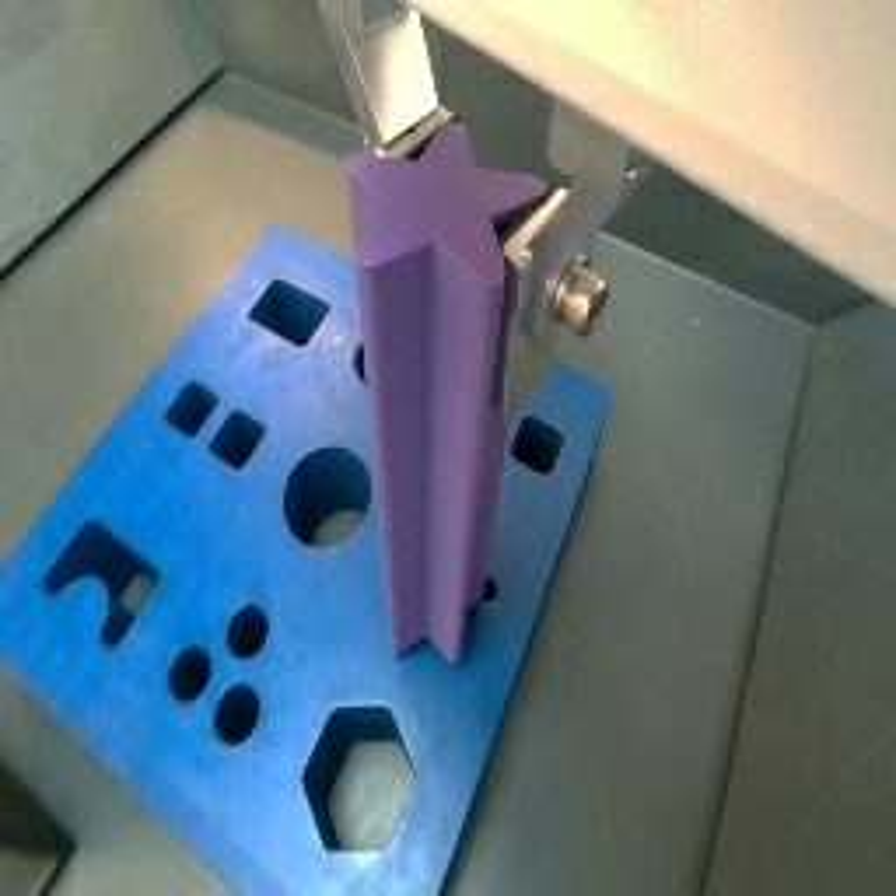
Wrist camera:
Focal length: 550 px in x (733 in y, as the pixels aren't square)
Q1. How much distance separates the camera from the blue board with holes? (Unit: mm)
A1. about 247 mm

